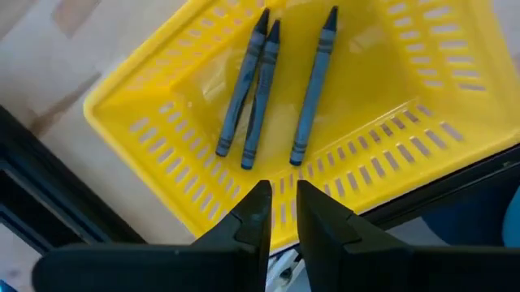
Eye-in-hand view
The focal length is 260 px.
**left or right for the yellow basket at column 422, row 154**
right

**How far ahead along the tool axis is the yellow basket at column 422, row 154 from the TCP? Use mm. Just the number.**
15

